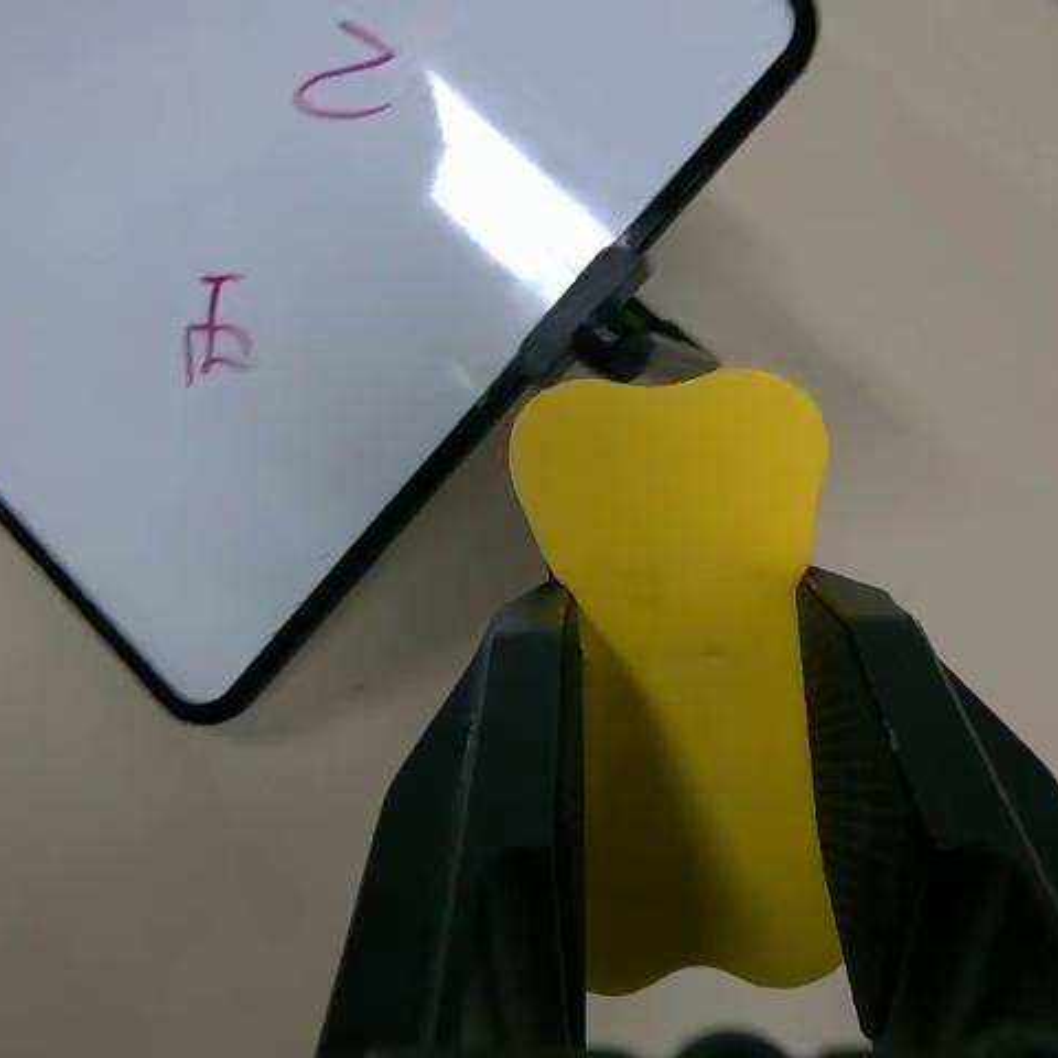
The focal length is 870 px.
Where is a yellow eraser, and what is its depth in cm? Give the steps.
Location: (679, 616)
Edges: (665, 384), (693, 966)
Size in pixels = sqrt((693 - 665)^2 + (966 - 384)^2) = 583 px
Physical size ≈ 6.2 cm
Distance = focal length * physical size / size in pixels = 870 * 6.2 / 583 = 9.3 cm
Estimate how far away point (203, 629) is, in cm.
19.6
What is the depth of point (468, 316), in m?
0.187
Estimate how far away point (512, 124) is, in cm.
18.5
